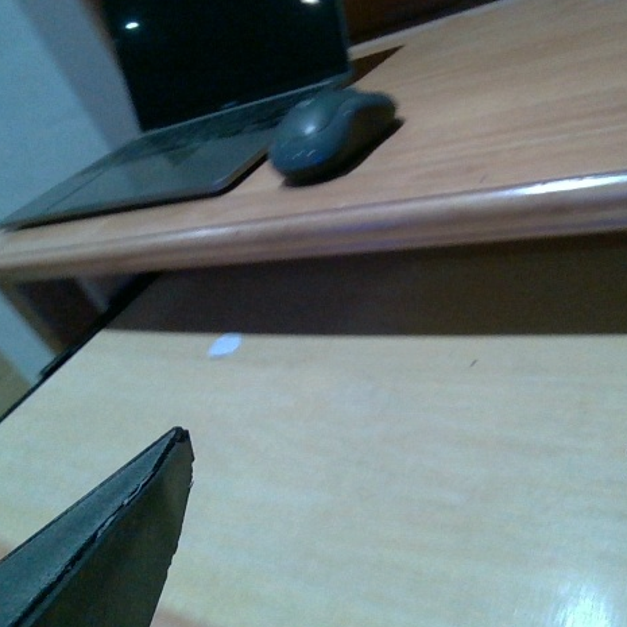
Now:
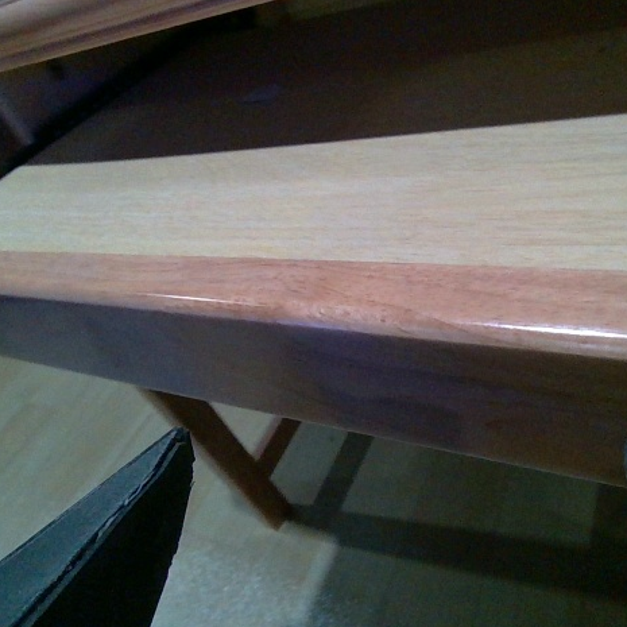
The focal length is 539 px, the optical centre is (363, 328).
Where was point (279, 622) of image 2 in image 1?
out of view
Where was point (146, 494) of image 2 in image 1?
on the gripper
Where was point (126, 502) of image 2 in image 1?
on the gripper
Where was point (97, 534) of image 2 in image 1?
on the gripper
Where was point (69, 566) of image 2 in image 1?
on the gripper
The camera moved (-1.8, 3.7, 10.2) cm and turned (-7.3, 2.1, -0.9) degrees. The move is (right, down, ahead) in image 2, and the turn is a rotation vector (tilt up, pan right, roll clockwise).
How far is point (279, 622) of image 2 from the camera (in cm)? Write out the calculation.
Match in image 1: out of view, so can't triangulate
Depth ≈ 77.1 cm
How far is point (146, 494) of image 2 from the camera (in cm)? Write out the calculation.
Match in image 1: it moves with the camera, so can't triangulate
Depth ≈ 8.1 cm
